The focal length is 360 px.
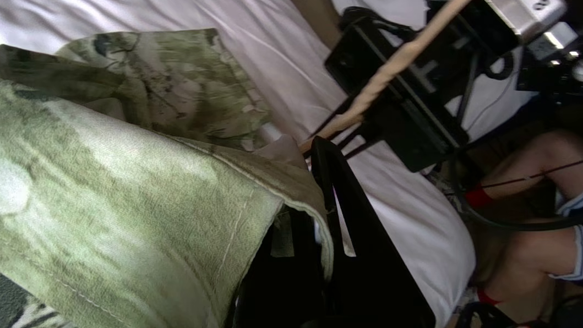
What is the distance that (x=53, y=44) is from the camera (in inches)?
14.17

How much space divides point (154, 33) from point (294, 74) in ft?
0.675

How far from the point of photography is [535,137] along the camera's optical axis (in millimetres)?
1238

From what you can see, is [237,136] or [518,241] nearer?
[237,136]

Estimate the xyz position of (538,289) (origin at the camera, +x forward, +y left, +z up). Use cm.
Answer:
(109.3, -72.8, -37.2)

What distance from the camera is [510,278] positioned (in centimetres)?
109.1

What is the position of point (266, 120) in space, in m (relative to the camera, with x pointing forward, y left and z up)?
(0.455, 0.033, 0.055)

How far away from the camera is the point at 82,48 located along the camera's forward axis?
339 mm

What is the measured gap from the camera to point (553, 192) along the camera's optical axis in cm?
125.6

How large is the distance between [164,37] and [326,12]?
863 mm

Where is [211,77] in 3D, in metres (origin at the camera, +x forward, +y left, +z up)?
(0.441, 0.101, 0.107)

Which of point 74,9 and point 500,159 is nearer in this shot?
point 74,9

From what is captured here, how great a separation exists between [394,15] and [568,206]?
82.5 centimetres

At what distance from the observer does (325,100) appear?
552 millimetres

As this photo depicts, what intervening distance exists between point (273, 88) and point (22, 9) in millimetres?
299

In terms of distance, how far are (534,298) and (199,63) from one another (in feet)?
3.943

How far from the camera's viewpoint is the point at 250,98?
455 mm

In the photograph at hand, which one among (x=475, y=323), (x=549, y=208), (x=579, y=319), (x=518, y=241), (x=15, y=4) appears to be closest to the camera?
(x=15, y=4)

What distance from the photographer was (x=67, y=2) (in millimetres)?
386

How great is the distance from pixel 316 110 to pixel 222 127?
0.556ft

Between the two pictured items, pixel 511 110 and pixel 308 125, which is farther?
pixel 511 110

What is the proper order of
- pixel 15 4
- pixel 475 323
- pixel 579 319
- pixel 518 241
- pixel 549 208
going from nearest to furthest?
1. pixel 15 4
2. pixel 579 319
3. pixel 475 323
4. pixel 518 241
5. pixel 549 208

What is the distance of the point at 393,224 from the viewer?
518 mm
